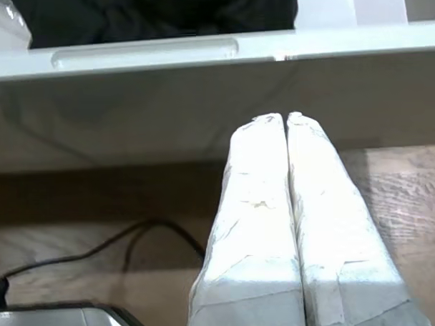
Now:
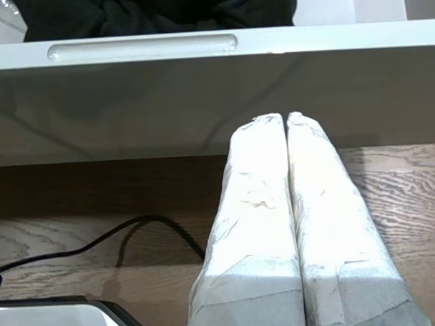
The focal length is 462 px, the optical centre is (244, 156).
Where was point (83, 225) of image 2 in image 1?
[89, 231]
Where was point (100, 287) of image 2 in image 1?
[106, 291]
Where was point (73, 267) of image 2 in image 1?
[79, 272]
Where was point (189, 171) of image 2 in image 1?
[193, 176]
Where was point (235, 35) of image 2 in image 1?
[236, 39]
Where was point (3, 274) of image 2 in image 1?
[10, 279]
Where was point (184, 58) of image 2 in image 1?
[186, 63]
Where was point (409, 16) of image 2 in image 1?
[410, 19]
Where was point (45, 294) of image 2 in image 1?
[52, 299]
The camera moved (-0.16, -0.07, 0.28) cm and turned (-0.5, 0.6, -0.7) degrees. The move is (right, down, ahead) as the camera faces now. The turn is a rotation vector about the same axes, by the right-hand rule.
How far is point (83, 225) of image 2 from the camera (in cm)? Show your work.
In image 1: (89, 231)
Lens distortion: small
With the camera's turn undone = (89, 231) rotated by (0.5, -0.6, 0.7) degrees = (83, 225)
Disparity in x = 83 - 83 = 0 px, too small to triangulate
Depth ≈ 84.4 cm
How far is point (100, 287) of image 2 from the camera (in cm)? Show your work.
In image 1: (106, 291)
Lens distortion: small
With the camera's turn undone = (106, 291) rotated by (0.5, -0.6, 0.7) degrees = (99, 285)
Disparity in y = 285 - 287 = -2 px, too small to triangulate
Depth ≈ 81.3 cm
